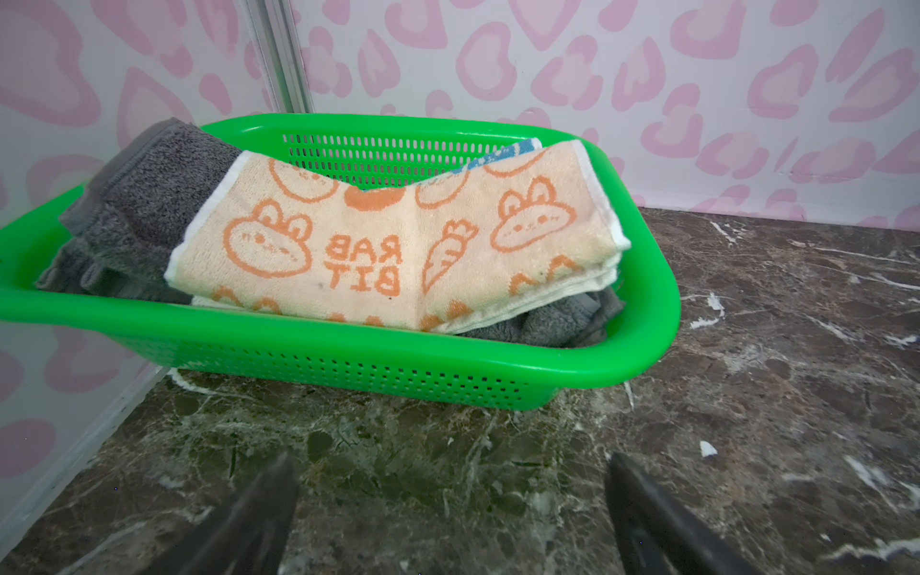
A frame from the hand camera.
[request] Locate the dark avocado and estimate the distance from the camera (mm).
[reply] No dark avocado in this image
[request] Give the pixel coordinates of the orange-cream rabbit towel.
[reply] 398,238
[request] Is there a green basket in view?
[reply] Yes
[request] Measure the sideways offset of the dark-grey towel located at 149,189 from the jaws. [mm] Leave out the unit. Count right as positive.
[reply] -175
